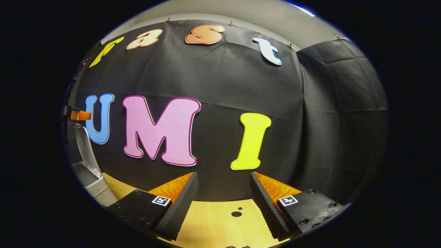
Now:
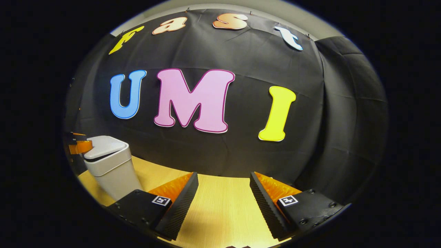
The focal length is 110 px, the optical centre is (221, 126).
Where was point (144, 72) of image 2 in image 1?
[112, 97]
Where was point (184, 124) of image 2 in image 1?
[152, 157]
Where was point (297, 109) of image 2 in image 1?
[273, 134]
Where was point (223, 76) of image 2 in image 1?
[188, 107]
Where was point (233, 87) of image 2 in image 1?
[199, 118]
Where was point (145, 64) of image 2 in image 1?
[112, 88]
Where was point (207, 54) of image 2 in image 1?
[173, 79]
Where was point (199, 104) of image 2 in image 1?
[164, 137]
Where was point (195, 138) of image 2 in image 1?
[165, 170]
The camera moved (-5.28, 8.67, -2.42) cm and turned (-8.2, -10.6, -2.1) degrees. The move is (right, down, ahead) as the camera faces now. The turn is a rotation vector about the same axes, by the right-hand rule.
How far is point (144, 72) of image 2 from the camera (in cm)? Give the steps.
Same point in image 1: (112, 97)
Lens distortion: too large to triangulate
Depth by eye ≈ 37.5 cm
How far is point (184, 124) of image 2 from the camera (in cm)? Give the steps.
Same point in image 1: (152, 157)
Lens distortion: too large to triangulate
Depth by eye ≈ 46.4 cm
